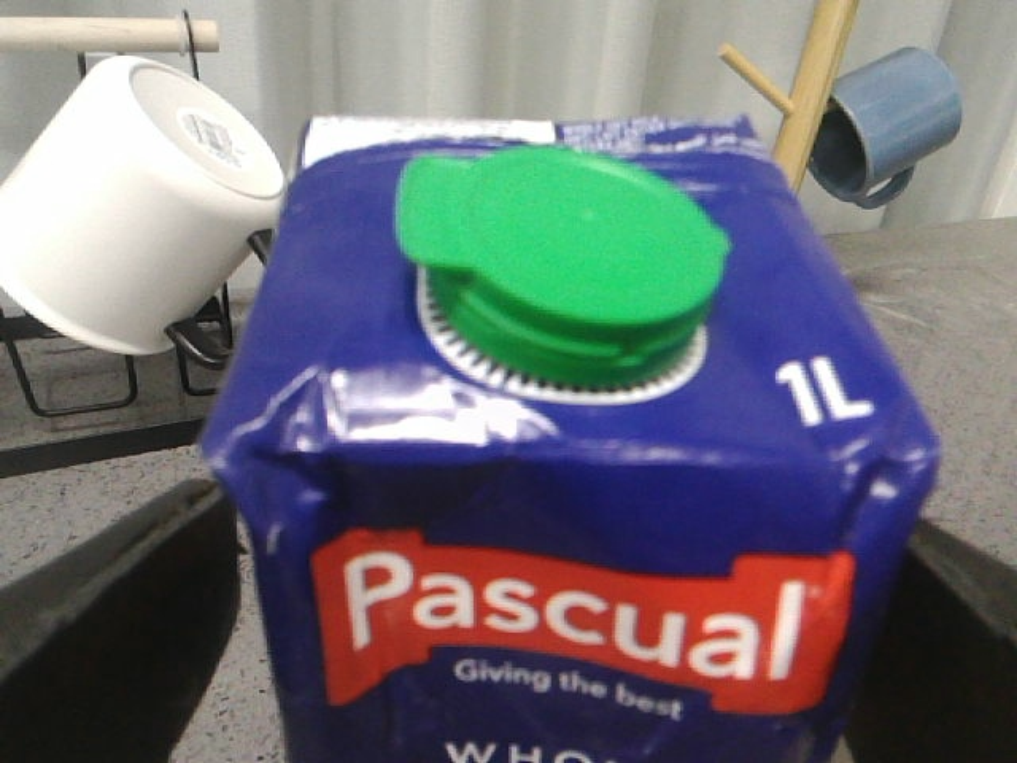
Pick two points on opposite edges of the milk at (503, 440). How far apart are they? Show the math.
True size ≈ 5.9 cm
Edge pixels: (202, 440), (936, 440)
Size in the image = 936 - 202 = 734 px
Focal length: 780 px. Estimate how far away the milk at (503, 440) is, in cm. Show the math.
Distance = focal length * true size / size in the image = 780 * 5.9 / 734 = 6.3 cm
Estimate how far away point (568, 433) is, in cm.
6.1
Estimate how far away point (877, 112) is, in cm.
44.4
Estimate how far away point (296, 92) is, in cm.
48.6
